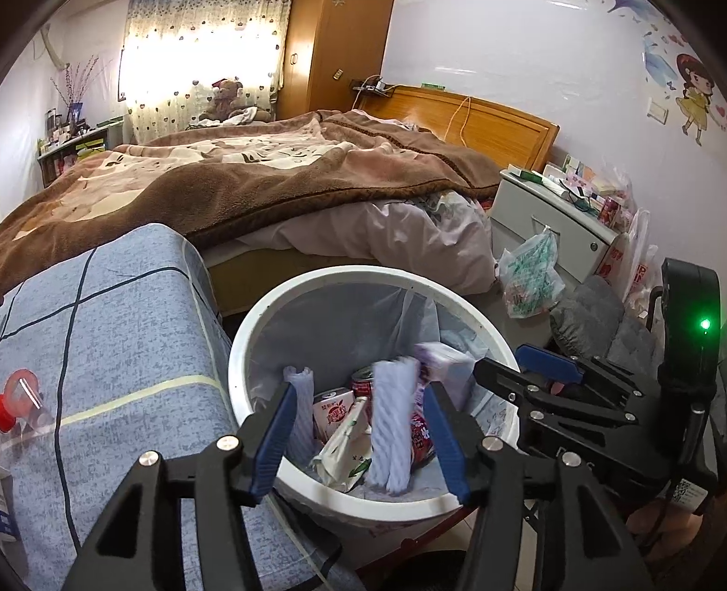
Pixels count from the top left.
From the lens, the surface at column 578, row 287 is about 520 mm away.
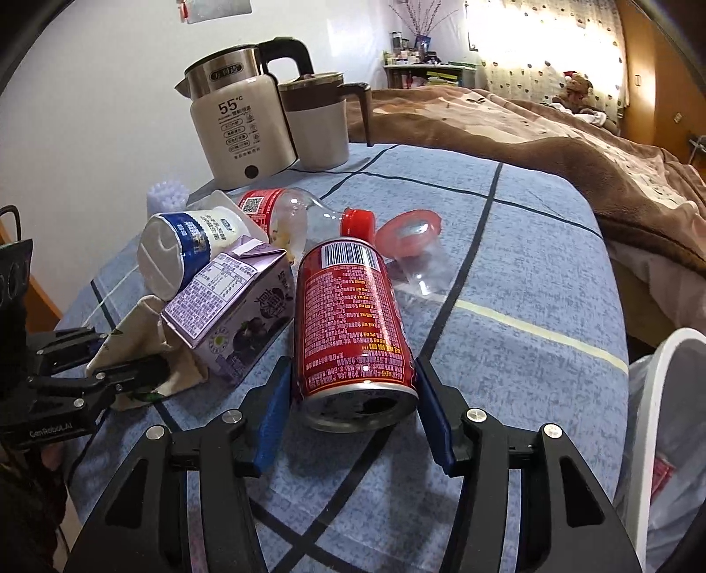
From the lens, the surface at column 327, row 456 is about 110 mm away.
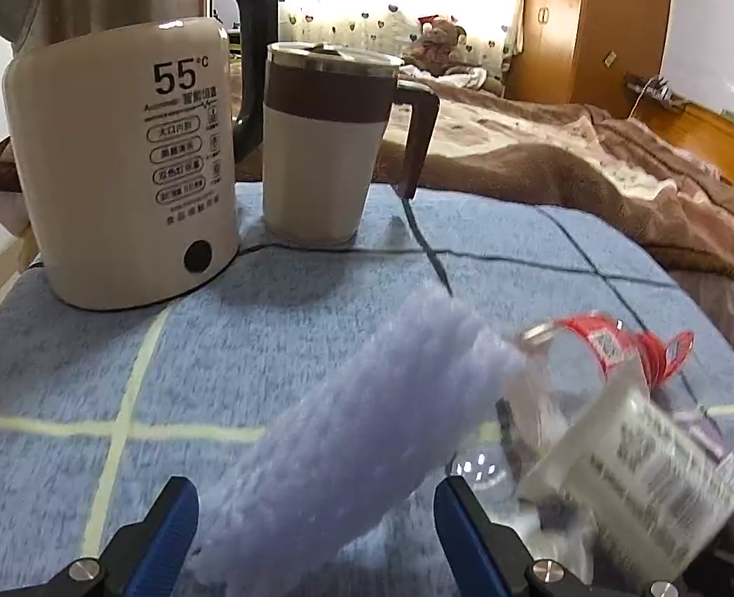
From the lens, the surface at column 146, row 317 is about 214 mm away.
